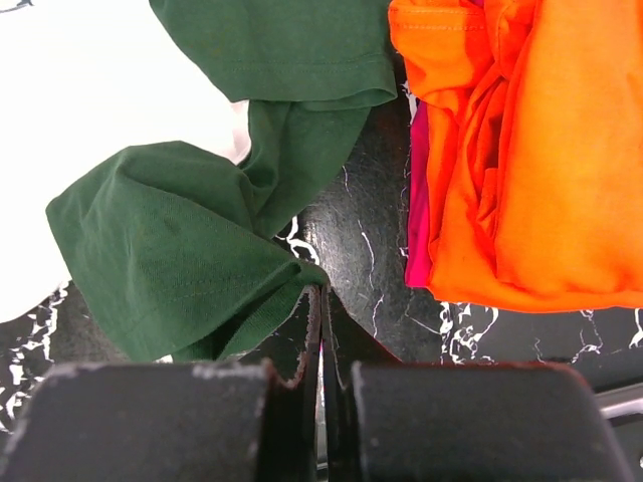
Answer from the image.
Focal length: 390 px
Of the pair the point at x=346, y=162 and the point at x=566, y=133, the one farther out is the point at x=346, y=162.
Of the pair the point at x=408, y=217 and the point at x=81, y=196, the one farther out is the point at x=408, y=217.
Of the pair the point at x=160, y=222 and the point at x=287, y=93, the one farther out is the point at x=287, y=93.
